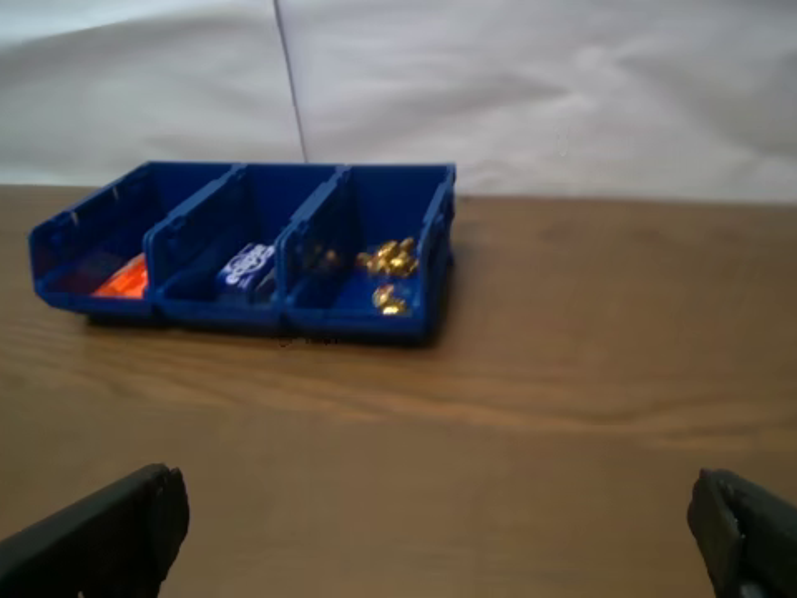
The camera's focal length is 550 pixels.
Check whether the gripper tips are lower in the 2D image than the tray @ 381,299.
Yes.
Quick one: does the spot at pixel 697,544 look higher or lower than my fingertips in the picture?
Lower.
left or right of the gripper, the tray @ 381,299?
Left.
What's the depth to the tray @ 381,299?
42.0 cm.
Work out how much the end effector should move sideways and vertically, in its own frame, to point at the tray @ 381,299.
5.4 cm left, 12.2 cm down.
